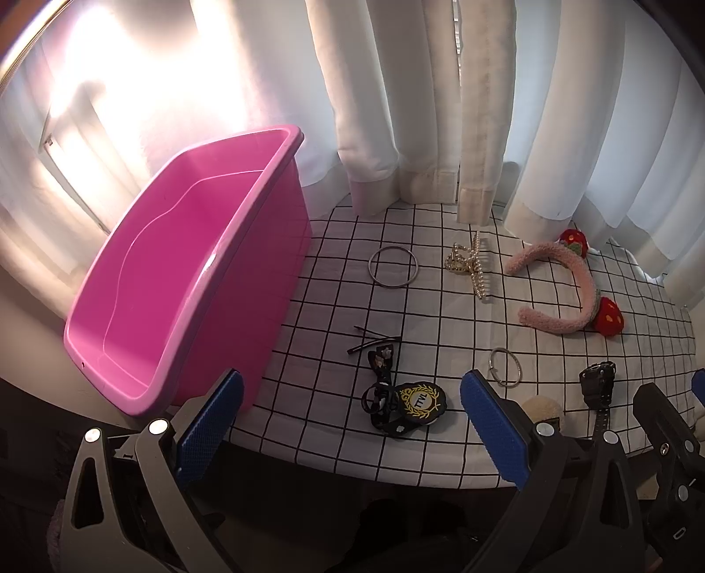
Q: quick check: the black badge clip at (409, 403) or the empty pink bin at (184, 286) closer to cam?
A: the black badge clip
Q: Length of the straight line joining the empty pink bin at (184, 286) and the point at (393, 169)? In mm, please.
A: 397 mm
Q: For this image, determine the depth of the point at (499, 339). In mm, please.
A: 311 mm
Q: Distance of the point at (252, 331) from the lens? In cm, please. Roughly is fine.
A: 28 cm
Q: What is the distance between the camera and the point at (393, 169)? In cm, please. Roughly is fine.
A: 39 cm
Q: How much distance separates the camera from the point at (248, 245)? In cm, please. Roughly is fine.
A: 24 cm
